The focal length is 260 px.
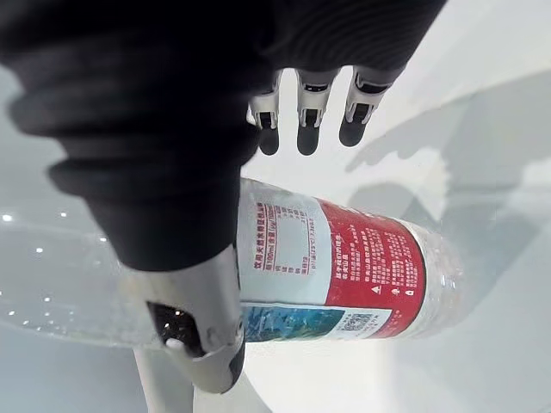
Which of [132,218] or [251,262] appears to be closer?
[132,218]

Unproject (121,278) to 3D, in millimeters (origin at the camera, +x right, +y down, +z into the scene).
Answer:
(-40, 17, 71)

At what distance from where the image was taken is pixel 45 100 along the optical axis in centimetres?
4.5

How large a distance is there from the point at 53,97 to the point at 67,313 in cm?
5.9

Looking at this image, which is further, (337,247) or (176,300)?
(337,247)

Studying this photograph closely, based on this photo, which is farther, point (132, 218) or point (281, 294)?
point (281, 294)

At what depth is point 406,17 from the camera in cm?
6.4

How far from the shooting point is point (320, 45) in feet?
0.222

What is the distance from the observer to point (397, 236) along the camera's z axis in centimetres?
12.2

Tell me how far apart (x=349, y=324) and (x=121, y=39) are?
11.4 cm

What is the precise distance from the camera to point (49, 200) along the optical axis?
0.217 ft

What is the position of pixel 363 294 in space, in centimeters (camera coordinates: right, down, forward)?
(3.8, 3.2, 10.5)

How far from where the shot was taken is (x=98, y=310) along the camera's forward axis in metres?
0.073

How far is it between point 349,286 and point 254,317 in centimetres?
3.9

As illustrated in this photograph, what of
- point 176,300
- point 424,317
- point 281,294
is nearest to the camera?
point 176,300

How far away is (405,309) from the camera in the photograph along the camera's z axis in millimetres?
118

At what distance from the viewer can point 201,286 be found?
6.4 centimetres

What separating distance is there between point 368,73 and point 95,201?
0.101 m

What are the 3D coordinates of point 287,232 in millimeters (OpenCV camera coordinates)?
(7, 6, 91)

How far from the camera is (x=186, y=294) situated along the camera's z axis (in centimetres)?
6.3

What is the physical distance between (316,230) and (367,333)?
54mm

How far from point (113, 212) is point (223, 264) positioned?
2.8cm

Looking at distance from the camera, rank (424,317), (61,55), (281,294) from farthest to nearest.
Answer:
(424,317), (281,294), (61,55)
